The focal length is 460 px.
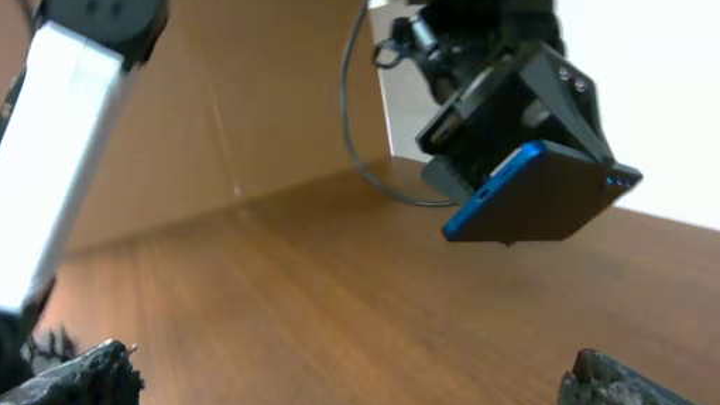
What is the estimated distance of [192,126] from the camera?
3.074 feet

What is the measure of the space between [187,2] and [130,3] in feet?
2.269

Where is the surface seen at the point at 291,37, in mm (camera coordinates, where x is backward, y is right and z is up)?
(-998, -149, 361)

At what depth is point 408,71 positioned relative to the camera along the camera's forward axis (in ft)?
3.350

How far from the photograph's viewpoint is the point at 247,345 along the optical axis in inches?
19.56

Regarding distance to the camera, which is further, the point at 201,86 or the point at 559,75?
the point at 201,86

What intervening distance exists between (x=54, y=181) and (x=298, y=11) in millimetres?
798

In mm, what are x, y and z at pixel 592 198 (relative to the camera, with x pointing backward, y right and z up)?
(-306, 155, 3)

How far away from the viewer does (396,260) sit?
63.3 cm

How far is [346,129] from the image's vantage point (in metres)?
1.084

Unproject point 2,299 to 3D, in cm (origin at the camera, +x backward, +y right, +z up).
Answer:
(-31.3, -24.8, -6.8)

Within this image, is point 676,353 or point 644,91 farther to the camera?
point 644,91

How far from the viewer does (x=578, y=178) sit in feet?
0.882

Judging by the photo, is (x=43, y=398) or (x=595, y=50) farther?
(x=595, y=50)

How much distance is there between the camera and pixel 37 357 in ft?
1.628

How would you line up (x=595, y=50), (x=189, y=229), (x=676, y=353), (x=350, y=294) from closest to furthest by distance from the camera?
(x=676, y=353), (x=350, y=294), (x=595, y=50), (x=189, y=229)

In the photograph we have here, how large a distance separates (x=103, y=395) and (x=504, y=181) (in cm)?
19.7

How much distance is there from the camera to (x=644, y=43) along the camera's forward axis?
1.948ft

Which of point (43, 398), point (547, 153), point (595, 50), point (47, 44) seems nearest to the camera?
point (43, 398)

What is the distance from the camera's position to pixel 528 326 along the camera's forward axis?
45.8cm

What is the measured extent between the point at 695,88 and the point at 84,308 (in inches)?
33.55

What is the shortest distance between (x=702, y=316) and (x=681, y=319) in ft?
0.066

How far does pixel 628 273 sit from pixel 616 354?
15.1 cm
